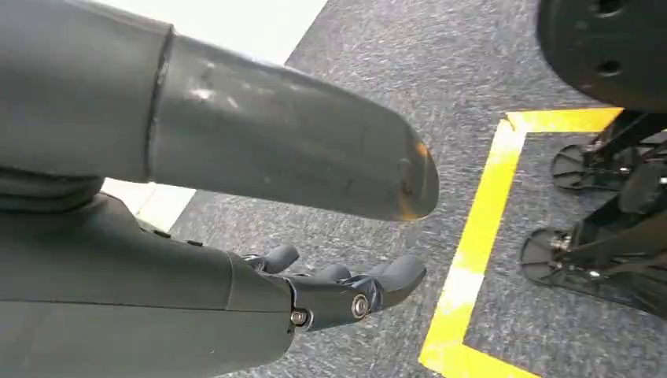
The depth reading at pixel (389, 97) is 92.0cm.
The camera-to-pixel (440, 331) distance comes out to 55.2cm.
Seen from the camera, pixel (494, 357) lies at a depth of 49.6cm.
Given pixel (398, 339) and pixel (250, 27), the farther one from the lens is pixel (250, 27).
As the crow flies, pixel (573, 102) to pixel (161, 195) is 115.4cm.
